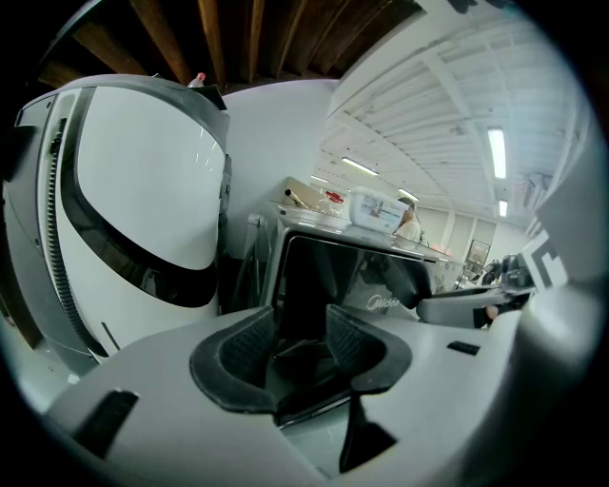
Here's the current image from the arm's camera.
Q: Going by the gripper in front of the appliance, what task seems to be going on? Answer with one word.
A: Manipulation
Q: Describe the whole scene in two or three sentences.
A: A fisheye view looks past a gripper with dark, textured pads toward a glossy black-fronted appliance with a plastic container on top. A large white machine with a curved black band stands on the left. Behind them is a bright indoor space with a white ceiling and lit light fixtures, while dark wooden beams run overhead at the top left.
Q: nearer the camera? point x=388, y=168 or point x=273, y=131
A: Point x=273, y=131
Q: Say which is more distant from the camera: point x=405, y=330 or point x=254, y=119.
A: Point x=254, y=119
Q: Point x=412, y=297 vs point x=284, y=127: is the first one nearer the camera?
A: Yes
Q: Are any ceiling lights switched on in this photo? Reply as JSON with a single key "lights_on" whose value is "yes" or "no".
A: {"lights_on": "yes"}
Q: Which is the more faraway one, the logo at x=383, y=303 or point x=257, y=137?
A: Point x=257, y=137
